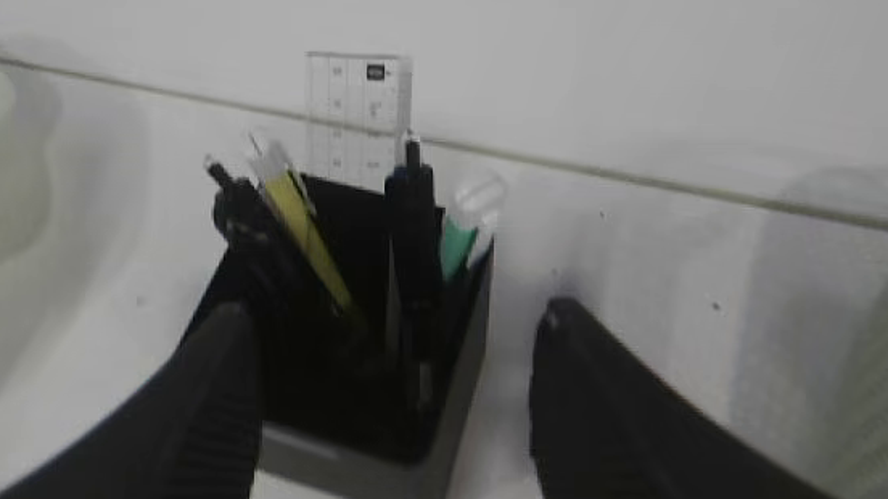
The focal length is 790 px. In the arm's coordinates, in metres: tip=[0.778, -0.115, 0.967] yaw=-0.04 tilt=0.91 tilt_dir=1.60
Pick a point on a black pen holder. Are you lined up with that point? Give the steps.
Black pen holder: at (374, 454)
Where the gripper would land if it went straight down: (415, 423)
Error right in the picture ≈ -0.011 m
Error up in the picture ≈ -0.007 m
Picture right, in the arm's axes = (cos(yaw), sin(yaw)) = (cos(-0.04), sin(-0.04)) = (0.999, -0.040)
Picture up, in the arm's axes = (-sin(yaw), cos(yaw)) = (0.040, 0.999)
Move = error right * picture right + error up * picture up = -0.011 * (0.999, -0.040) + (-0.007) * (0.040, 0.999) = (-0.011, -0.007) m
Goal = tip + move = (0.778, -0.115) + (-0.011, -0.007) = (0.767, -0.122) m
Distance to move = sqrt((-0.011)^2 + (-0.007)^2) = 0.013 m
Lined up (within 0.02 m)? 0.013 < 0.02, so yes
